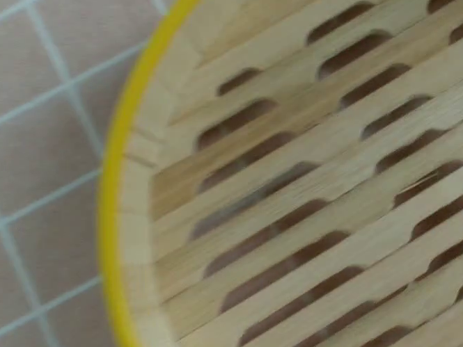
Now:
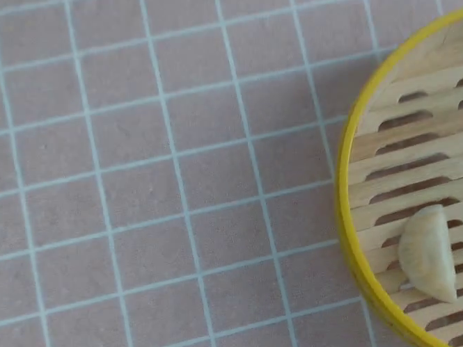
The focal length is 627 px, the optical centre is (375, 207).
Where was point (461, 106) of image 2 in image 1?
[320, 74]
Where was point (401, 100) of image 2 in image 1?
[221, 92]
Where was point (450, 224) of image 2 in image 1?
[343, 276]
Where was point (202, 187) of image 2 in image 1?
out of view
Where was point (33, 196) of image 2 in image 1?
out of view
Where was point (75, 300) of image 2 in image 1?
out of view
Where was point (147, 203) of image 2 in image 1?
out of view
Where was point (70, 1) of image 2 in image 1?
out of view
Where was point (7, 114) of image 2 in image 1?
out of view
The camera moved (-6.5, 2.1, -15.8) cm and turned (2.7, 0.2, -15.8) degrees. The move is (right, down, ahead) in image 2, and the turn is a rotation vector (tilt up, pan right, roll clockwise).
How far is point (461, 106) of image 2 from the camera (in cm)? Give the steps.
In image 1: (320, 74)
Lens distortion: small
With the camera's turn undone = (320, 74) rotated by (-2.7, -0.2, 15.8) degrees = (352, 94)
Parallax in x = 352 - 461 = -109 px
Pixels from centre = 352 - 375 = -23 px
Depth = (focal length · move right - pixels from centre · move ahead) / parallax = (627 · (-6.5) - (-23) · (-15.8)) / (-109) = (-4075.5 - 363.4) / (-109) = -4438.9 / (-109) = 40.7 cm
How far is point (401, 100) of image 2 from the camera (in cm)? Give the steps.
In image 1: (221, 92)
Lens distortion: small
With the camera's turn undone = (221, 92) rotated by (-2.7, -0.2, 15.8) degrees = (253, 84)
Parallax in x = 253 - 401 = -148 px
Pixels from centre = 253 - 375 = -122 px
Depth = (focal length · move right - pixels from centre · move ahead) / parallax = (627 · (-6.5) - (-122) · (-15.8)) / (-148) = (-4075.5 - 1927.6) / (-148) = -6003.1 / (-148) = 40.6 cm
